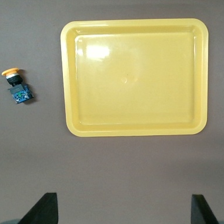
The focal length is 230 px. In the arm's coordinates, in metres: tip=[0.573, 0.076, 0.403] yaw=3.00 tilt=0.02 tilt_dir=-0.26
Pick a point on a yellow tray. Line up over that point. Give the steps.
Yellow tray: pixel (134, 127)
Going straight down, the gripper lands at: (138, 121)
Offset right in the picture: about -0.009 m
Offset up in the picture: about -0.013 m
Picture right, in the arm's axes = (cos(yaw), sin(yaw)) = (cos(3.00), sin(3.00)) = (-0.990, 0.141)
Picture up, in the arm's axes = (-sin(yaw), cos(yaw)) = (-0.141, -0.990)
Move = offset right * picture right + offset up * picture up = -0.009 * (-0.990, 0.141) + (-0.013) * (-0.141, -0.990) = (0.011, 0.012) m
Goal = tip + move = (0.573, 0.076) + (0.011, 0.012) = (0.584, 0.088) m
Length of the move = sqrt(0.011^2 + 0.012^2) = 0.016 m
Lined up before moving (within 0.02 m)? 0.016 < 0.02, so yes
